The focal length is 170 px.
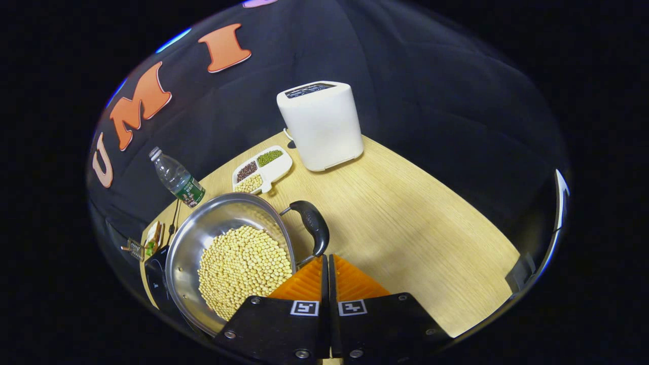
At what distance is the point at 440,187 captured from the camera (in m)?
0.19

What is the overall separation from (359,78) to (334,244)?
65.5 cm

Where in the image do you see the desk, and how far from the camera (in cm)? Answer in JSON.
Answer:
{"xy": [405, 213], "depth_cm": 18.7}

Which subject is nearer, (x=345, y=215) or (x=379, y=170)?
(x=345, y=215)

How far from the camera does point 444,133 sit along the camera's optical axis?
1.405 feet

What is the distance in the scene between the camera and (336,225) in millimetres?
205

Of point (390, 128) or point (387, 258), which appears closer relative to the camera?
point (387, 258)

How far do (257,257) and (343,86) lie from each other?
0.29m

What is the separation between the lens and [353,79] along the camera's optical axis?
1.608ft

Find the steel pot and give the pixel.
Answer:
[187, 253]

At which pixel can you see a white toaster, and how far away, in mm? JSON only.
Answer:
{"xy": [322, 124], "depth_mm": 211}

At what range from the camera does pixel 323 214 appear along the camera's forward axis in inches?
8.81

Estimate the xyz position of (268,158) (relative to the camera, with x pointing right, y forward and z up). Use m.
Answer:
(-0.134, 0.361, 0.076)

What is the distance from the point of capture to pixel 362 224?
0.20 meters

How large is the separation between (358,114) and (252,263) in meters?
0.65

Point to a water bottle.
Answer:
(176, 177)

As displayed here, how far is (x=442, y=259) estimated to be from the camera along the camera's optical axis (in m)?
0.13

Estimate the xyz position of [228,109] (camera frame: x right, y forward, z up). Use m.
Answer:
(-0.324, 0.414, 0.294)

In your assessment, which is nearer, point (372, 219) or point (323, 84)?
point (372, 219)

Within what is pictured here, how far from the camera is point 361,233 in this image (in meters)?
0.19

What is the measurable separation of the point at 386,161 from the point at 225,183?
38.5cm

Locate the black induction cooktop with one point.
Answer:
(151, 273)
